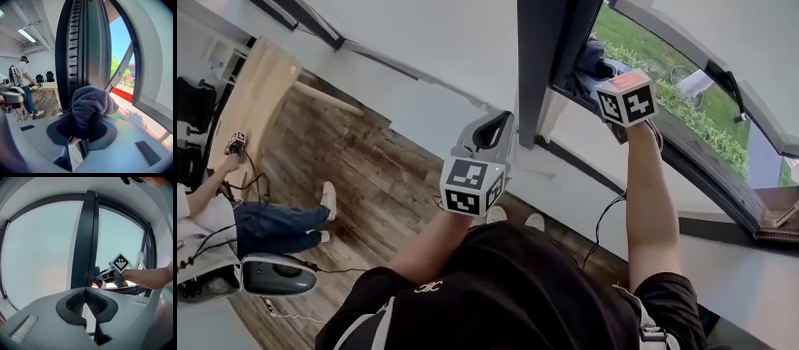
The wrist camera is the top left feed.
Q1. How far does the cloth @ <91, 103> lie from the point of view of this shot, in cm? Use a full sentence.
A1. From the lens, the cloth @ <91, 103> is about 8.6 centimetres away.

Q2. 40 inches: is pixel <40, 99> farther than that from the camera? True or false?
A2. true

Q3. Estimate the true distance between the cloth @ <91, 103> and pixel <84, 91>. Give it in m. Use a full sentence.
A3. A straight line from the cloth @ <91, 103> to pixel <84, 91> would be 0.027 metres long.

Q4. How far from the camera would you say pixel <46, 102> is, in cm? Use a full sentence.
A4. The distance between the lens and pixel <46, 102> is 185.0 centimetres.

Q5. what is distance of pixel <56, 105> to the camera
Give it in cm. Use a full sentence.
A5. Pixel <56, 105> appears at a camera distance of 175.6 centimetres.

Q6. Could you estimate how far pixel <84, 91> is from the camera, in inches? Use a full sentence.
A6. From where the picture was taken, pixel <84, 91> is about 3.9 inches away.

